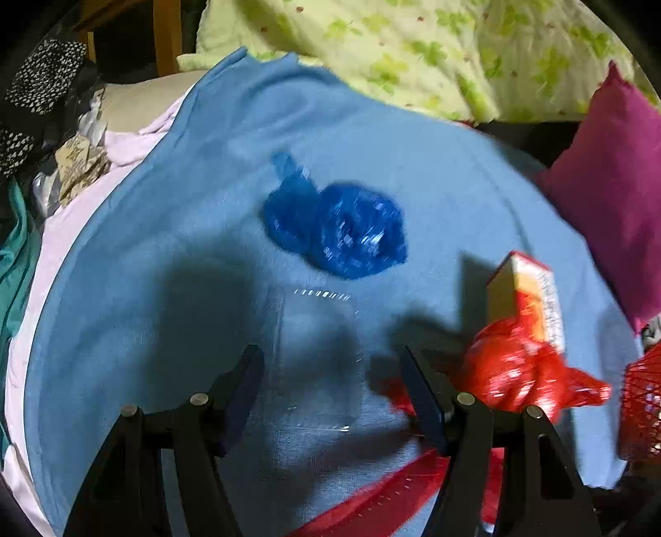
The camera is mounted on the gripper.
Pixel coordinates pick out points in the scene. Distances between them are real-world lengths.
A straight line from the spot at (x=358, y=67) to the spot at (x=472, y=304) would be 60.5 cm long.
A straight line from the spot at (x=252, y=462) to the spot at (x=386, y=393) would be 9.5 cm long.
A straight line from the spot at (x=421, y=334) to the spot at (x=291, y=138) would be 28.2 cm long.
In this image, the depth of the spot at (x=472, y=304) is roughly 18.9 cm.
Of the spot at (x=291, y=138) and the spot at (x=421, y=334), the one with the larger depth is the spot at (x=291, y=138).
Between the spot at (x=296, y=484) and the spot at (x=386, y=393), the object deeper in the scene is the spot at (x=386, y=393).
